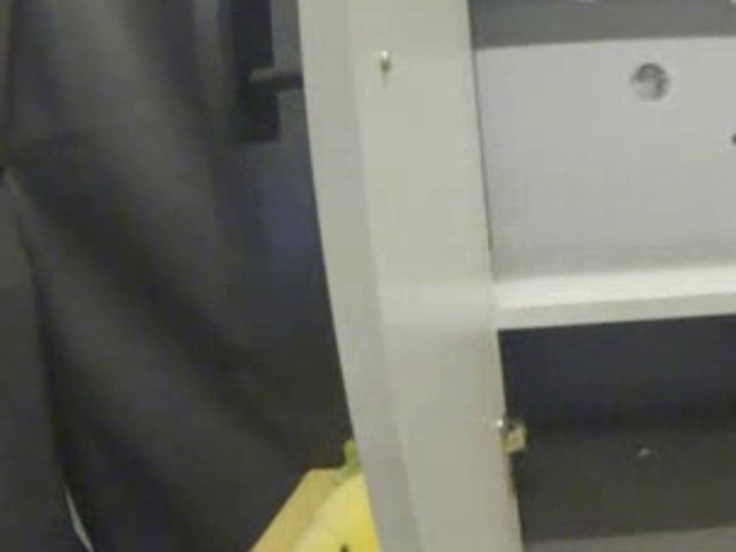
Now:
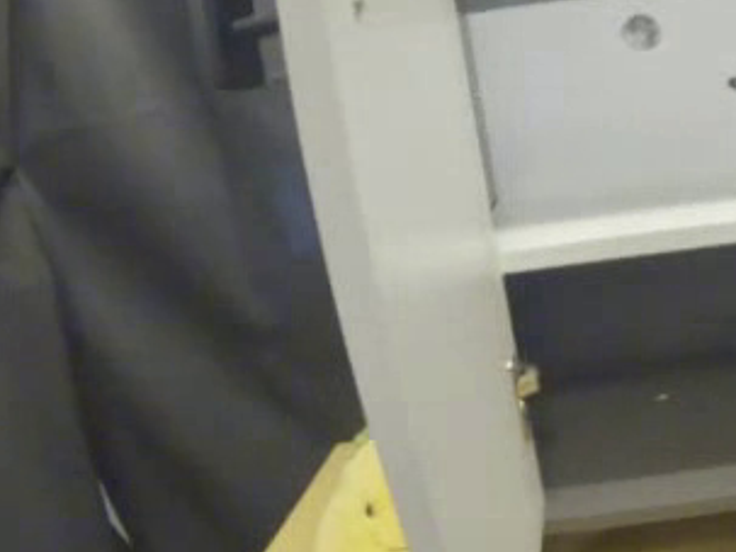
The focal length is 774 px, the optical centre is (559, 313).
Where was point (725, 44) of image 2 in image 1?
[732, 100]
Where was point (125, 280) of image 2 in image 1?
[107, 293]
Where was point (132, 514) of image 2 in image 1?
[99, 530]
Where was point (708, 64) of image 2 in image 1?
[714, 119]
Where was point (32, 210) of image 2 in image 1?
[19, 211]
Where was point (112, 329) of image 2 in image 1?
[91, 341]
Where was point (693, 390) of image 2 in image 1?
[674, 445]
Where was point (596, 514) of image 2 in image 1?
out of view
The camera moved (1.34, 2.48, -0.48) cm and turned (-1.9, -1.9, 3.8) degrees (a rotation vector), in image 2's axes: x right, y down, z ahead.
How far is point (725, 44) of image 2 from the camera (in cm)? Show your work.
In image 1: (732, 100)
Lens distortion: too large to triangulate
Estimated depth ~ 63.9 cm
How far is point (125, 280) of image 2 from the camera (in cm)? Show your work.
In image 1: (107, 293)
Lens distortion: too large to triangulate
Estimated depth ~ 82.3 cm
